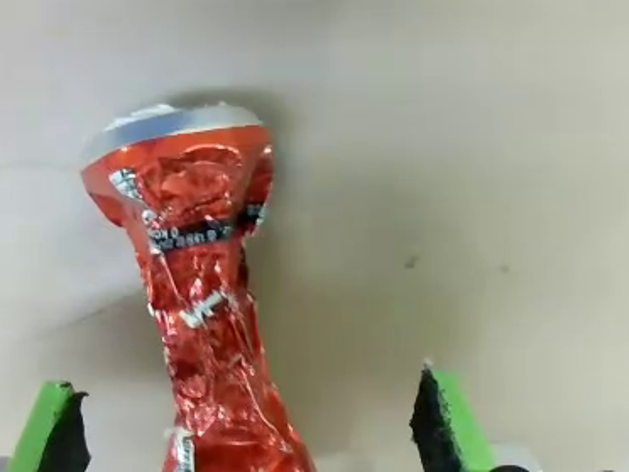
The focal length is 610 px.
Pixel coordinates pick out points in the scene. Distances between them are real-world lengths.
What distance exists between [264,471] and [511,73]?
14.7cm

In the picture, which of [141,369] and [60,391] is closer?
[60,391]

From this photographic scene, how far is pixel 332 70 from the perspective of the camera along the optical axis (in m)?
0.188

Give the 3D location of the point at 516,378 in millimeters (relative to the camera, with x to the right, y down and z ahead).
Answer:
(76, 52, 217)

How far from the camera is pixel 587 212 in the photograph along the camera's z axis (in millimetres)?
208

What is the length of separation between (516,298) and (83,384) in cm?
15.5

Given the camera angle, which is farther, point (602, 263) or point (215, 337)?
point (602, 263)

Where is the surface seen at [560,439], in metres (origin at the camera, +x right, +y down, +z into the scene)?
(0.101, 0.081, 0.227)

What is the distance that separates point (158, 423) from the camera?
20.5cm

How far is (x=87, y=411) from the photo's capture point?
7.93 inches

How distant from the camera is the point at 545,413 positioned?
223 millimetres

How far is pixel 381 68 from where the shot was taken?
18.9 centimetres

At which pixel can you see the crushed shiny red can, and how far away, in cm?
[212,351], 15.3 cm

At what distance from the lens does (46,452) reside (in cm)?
11.1

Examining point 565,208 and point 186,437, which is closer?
point 186,437

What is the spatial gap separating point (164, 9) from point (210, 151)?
0.066 metres

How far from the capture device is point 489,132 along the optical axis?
19.8 cm

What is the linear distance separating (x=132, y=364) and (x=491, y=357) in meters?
0.127
